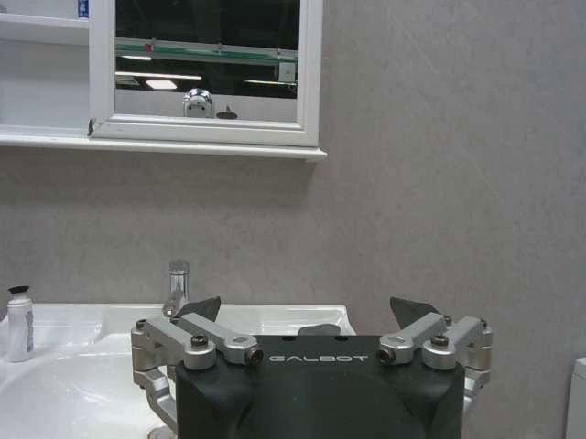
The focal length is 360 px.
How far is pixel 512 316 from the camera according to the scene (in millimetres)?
996

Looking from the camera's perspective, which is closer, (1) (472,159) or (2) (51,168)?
(2) (51,168)

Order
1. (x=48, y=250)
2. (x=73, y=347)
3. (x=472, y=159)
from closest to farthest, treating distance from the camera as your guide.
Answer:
(x=73, y=347) → (x=48, y=250) → (x=472, y=159)

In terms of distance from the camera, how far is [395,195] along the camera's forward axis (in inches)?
36.77

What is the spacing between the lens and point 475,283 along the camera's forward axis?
3.206ft

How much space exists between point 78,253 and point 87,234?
0.052m

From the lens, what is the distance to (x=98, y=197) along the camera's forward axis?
85.7cm

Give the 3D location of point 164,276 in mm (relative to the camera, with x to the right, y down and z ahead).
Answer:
(-309, 136, 890)

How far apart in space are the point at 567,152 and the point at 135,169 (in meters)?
1.137

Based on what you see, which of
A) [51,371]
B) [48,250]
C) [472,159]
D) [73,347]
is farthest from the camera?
[472,159]

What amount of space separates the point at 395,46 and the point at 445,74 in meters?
0.151

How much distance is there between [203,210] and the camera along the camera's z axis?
886mm

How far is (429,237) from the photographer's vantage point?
953 millimetres

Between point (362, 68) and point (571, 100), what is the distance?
58.7 centimetres

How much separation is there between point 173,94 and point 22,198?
1.453 ft

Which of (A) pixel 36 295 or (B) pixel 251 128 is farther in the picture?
(A) pixel 36 295

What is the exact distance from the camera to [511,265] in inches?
38.70

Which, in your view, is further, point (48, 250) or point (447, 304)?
point (447, 304)

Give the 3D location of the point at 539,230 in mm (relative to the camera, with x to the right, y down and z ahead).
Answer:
(694, 24, 983)

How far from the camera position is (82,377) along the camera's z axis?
2.441 ft

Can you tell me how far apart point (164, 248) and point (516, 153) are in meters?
0.957

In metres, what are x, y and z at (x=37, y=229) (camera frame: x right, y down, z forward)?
(-0.602, 0.017, 0.849)

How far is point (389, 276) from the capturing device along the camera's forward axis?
3.122ft
